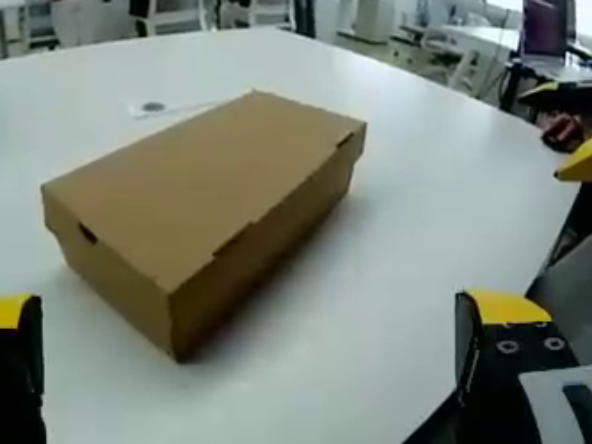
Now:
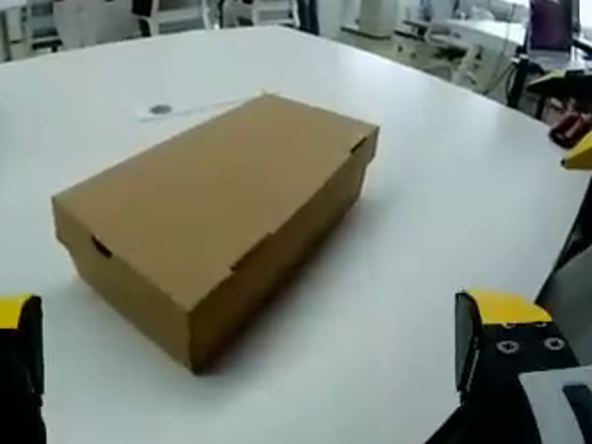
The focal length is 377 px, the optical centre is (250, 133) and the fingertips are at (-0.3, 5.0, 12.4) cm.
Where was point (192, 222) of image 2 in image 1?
[178, 210]
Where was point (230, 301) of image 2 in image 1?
[215, 285]
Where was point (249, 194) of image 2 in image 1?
[235, 184]
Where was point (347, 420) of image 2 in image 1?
[332, 412]
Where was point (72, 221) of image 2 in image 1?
[60, 208]
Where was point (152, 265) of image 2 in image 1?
[136, 250]
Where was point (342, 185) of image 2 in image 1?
[328, 180]
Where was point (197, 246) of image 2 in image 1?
[181, 234]
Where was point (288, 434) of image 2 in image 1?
[271, 424]
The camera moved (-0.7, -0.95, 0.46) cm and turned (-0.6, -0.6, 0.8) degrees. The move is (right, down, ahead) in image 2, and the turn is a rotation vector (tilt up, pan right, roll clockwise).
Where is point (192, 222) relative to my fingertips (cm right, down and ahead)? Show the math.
Same point in image 1: (178, 210)
Lens distortion: too large to triangulate
Depth ≈ 25.2 cm
Right of the camera ≈ -4.0 cm
Down from the camera ≈ 6.1 cm
Offset = (right, down, depth) - fingertips = (-4.0, 6.1, 25.2) - (-0.3, 5.0, 12.4) = (-3.7, 1.1, 12.8) cm
Between the fingers? no
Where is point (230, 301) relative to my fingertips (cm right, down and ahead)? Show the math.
Same point in image 1: (215, 285)
Lens distortion: too large to triangulate
Depth ≈ 22.8 cm
Right of the camera ≈ -1.3 cm
Down from the camera ≈ 10.9 cm
Offset = (right, down, depth) - fingertips = (-1.3, 10.9, 22.8) - (-0.3, 5.0, 12.4) = (-1.0, 5.9, 10.4) cm
Between the fingers? no
